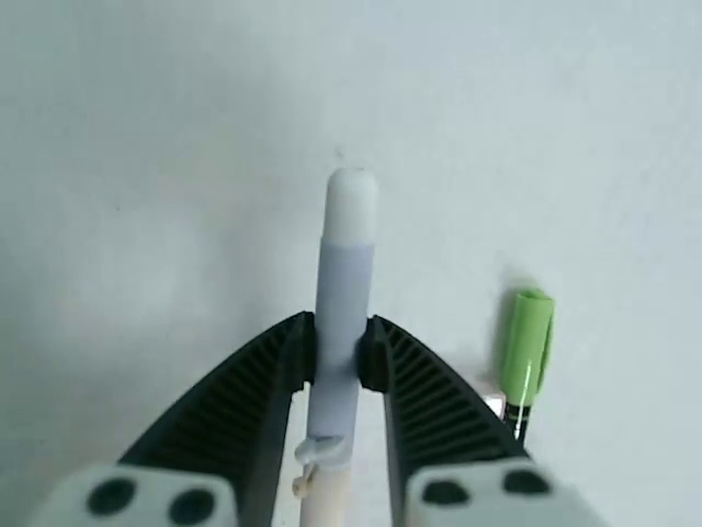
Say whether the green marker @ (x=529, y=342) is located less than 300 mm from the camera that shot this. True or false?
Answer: True.
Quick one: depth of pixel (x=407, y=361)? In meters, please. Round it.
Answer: 0.12 m.
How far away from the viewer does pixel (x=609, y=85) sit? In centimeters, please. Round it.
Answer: 18 cm.
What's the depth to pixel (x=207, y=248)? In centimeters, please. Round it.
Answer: 18 cm.
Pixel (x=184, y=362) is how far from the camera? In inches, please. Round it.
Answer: 7 in.
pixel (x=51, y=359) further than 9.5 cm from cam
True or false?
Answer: True.
